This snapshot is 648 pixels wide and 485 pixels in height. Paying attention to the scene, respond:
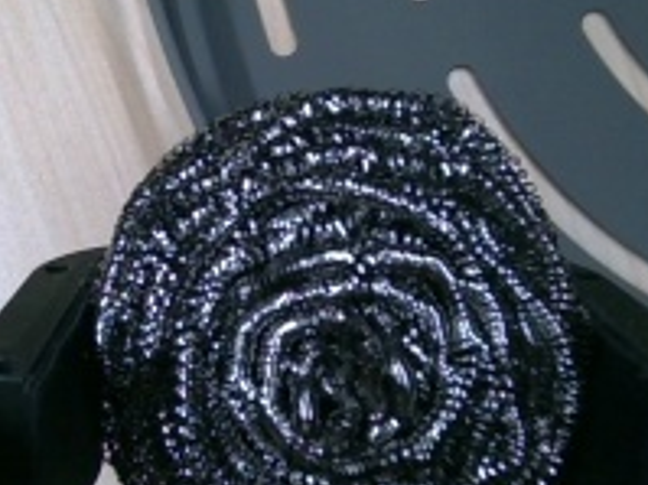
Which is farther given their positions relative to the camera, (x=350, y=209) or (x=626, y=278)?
(x=626, y=278)

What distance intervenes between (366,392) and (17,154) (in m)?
0.14

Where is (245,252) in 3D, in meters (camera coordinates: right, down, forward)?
(-0.008, 0.001, 0.071)

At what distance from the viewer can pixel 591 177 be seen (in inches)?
7.90

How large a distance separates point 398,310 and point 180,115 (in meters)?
0.13

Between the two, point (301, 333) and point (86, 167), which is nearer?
point (301, 333)

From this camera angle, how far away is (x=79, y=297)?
0.274 feet

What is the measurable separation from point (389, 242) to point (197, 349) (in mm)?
22

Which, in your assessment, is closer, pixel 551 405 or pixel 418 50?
pixel 551 405

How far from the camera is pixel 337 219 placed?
0.07 meters

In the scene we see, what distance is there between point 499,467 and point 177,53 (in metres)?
0.14

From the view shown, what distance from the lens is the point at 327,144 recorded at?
72 millimetres

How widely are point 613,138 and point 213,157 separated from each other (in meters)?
0.16

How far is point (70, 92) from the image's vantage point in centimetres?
18.3

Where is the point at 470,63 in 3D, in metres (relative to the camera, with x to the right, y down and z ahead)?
(0.039, -0.048, 0.197)

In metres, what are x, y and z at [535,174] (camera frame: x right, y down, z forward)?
(0.056, -0.018, 0.199)

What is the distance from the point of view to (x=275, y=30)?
7.49 inches

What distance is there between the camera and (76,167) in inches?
7.21

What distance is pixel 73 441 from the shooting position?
0.07 metres

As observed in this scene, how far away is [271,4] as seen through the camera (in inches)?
7.49

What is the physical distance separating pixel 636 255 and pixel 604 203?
0.02 metres
